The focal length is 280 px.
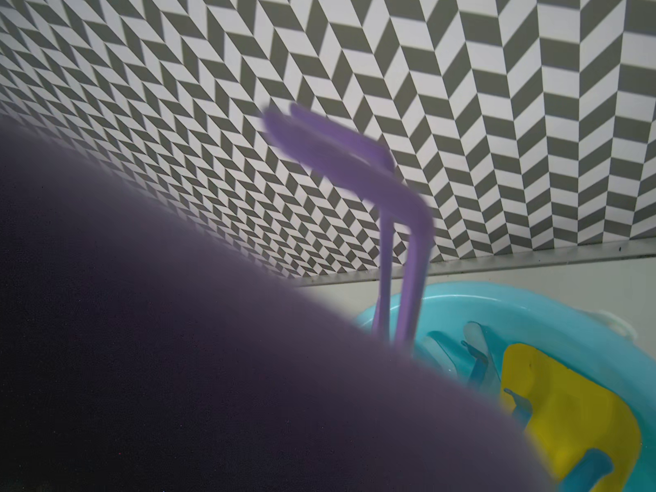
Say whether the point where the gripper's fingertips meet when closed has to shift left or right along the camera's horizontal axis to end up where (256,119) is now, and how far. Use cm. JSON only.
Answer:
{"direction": "left", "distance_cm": 9.9}

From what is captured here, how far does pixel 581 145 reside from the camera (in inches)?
8.91

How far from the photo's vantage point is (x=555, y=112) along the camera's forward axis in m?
0.22

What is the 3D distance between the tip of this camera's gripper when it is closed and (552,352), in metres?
0.11

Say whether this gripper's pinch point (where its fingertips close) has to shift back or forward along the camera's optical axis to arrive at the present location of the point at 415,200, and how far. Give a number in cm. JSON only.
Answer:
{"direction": "back", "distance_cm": 2.9}

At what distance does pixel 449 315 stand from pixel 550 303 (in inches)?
2.22

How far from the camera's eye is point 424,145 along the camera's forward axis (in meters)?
0.29

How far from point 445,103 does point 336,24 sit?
113 millimetres

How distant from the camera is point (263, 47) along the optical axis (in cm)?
27.5

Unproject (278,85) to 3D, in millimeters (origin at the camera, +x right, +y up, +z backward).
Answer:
(-48, 155, -299)

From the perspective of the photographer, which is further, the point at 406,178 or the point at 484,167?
the point at 406,178

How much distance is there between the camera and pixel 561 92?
20.6 centimetres

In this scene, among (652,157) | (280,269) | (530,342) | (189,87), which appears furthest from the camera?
(280,269)

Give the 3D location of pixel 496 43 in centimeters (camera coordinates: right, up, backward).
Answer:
(13.1, 14.6, -20.3)

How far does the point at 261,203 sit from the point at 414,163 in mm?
257

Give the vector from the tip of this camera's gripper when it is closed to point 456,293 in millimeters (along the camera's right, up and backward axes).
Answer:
(62, 27, -68)

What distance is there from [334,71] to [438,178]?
0.15 metres

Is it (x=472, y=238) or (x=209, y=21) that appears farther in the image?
(x=472, y=238)

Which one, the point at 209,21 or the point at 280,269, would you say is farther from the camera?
the point at 280,269

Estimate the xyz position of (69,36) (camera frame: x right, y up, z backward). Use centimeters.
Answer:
(-28.1, 21.4, -35.2)

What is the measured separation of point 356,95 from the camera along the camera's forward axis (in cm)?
27.5

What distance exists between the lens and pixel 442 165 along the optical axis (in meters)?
0.29

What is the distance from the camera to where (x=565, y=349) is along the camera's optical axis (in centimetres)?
12.0

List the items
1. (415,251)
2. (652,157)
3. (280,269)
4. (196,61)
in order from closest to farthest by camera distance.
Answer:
(415,251) < (652,157) < (196,61) < (280,269)

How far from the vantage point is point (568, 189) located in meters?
0.26

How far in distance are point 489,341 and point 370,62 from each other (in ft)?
0.77

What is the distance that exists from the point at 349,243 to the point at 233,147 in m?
0.21
